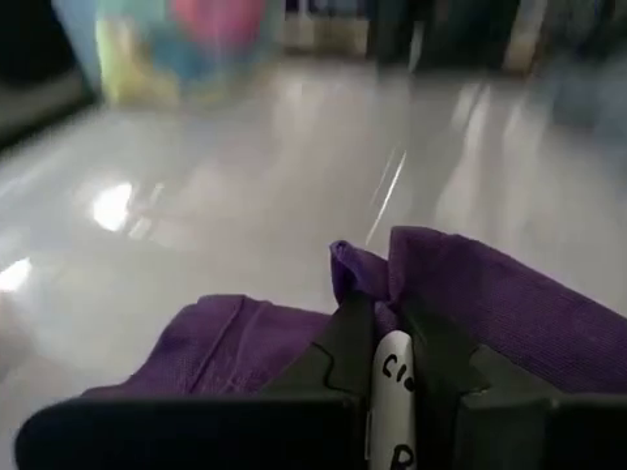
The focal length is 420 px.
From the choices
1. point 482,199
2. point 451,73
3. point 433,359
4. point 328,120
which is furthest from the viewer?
point 451,73

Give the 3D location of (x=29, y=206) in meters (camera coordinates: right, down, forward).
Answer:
(-0.227, -0.022, 0.356)

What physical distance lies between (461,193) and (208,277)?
0.21m

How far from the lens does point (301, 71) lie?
1.903 feet

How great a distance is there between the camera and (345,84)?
0.54m

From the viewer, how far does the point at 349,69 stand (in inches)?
22.83

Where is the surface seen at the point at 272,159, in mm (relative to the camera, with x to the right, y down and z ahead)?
(-37, -70, 400)

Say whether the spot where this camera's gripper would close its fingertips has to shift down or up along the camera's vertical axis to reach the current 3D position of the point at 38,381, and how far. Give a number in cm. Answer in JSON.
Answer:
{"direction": "down", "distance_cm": 5.7}

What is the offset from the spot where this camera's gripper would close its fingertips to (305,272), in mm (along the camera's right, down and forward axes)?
(-24, 5, 175)

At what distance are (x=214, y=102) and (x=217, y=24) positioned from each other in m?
0.08

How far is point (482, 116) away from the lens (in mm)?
459

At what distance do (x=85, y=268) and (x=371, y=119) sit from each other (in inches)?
12.23

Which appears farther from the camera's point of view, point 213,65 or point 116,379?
point 213,65

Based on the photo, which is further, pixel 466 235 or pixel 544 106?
pixel 544 106

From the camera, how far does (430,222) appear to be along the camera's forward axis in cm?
31.8

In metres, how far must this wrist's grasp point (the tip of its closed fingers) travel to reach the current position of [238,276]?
0.19

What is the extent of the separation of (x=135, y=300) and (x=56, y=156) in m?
0.23

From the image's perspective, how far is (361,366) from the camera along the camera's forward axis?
0.07 meters

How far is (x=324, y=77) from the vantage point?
561 millimetres

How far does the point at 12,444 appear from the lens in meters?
0.20

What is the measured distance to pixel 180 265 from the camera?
294 millimetres

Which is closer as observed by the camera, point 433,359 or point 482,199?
point 433,359

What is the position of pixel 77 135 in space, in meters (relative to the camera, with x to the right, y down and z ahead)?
(-0.240, -0.102, 0.450)

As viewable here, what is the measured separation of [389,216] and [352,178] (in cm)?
6.2

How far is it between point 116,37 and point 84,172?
0.15m

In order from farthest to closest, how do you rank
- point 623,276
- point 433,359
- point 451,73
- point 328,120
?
point 451,73
point 328,120
point 623,276
point 433,359

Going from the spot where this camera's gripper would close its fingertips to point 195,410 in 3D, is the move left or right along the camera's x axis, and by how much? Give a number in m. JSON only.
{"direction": "left", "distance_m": 0.028}
